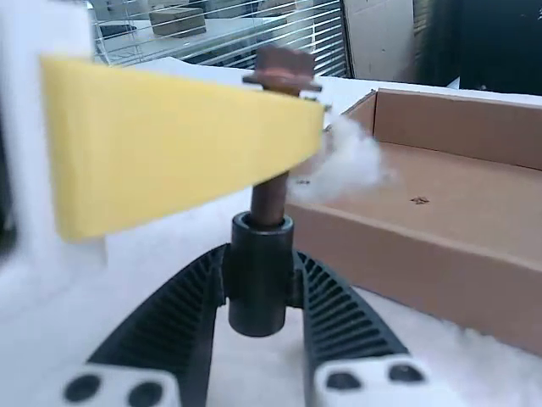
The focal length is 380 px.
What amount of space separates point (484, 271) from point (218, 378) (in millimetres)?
112

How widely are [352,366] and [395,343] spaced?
0.044 ft

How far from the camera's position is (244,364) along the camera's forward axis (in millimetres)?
159

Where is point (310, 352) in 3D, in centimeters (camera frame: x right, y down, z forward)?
(0.7, 3.3, 8.5)

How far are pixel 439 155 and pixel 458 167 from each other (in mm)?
19

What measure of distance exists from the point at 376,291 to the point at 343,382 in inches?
4.51

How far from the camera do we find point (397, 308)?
6.87 inches

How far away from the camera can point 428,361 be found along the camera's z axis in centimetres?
15.1

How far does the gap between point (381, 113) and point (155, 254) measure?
0.621 feet

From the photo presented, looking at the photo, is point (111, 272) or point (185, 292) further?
point (111, 272)

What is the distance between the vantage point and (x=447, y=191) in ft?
0.796

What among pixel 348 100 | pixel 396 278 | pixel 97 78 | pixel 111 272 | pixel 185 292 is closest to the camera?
pixel 97 78

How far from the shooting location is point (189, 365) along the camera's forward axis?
0.078 m

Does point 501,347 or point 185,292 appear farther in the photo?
point 501,347

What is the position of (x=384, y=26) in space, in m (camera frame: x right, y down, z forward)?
(0.308, -0.525, 1.139)

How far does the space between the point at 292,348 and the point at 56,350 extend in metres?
0.109

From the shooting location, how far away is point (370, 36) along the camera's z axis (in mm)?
1121

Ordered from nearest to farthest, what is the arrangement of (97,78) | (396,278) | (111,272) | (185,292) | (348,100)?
(97,78) < (185,292) < (396,278) < (111,272) < (348,100)

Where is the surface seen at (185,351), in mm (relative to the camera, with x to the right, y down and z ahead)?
(-20, 32, 82)

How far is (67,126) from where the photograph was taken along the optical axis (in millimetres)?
43

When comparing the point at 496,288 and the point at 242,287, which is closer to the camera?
the point at 242,287

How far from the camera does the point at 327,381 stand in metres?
0.073

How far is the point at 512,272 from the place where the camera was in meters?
0.136
